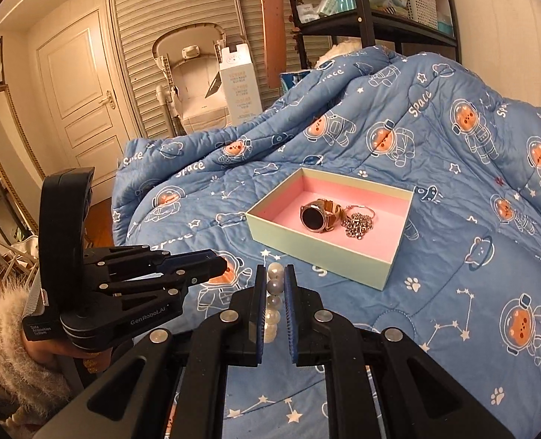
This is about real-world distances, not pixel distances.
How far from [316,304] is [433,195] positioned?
38.4 cm

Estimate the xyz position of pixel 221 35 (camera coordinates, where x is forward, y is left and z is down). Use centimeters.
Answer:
(112.3, 32.8, -120.6)

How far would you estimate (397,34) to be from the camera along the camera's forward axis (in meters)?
0.723

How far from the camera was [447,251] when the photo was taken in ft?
0.799

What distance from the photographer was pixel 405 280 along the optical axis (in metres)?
0.235

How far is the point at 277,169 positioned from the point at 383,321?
382mm

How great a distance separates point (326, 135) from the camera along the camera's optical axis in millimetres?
452

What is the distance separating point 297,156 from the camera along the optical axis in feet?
1.658

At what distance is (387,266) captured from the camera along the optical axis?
0.682ft

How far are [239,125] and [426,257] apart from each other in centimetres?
50.2

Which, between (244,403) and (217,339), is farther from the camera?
(244,403)

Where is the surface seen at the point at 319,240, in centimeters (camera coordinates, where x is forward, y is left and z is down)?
(24.9, -5.4, 2.3)

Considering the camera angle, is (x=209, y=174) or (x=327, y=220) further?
(x=209, y=174)

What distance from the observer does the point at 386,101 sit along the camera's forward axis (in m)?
0.372

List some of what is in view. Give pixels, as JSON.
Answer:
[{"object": "thin bangle", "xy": [361, 210]}]

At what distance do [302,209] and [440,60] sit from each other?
0.460 m

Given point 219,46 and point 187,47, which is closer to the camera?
point 187,47

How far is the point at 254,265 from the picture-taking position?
297 millimetres
